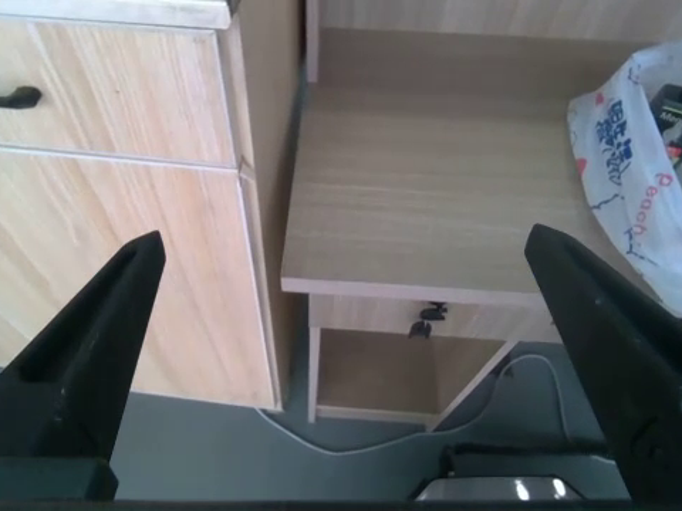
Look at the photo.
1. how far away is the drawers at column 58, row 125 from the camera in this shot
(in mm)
385 millimeters.
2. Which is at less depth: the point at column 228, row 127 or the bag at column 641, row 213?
The point at column 228, row 127.
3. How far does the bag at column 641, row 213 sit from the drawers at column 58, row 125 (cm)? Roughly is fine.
54 centimeters.
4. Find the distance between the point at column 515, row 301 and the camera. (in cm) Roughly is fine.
50 centimeters.
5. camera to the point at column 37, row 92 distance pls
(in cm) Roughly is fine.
36 centimeters.
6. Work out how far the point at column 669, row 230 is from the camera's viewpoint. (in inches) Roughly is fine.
18 inches.
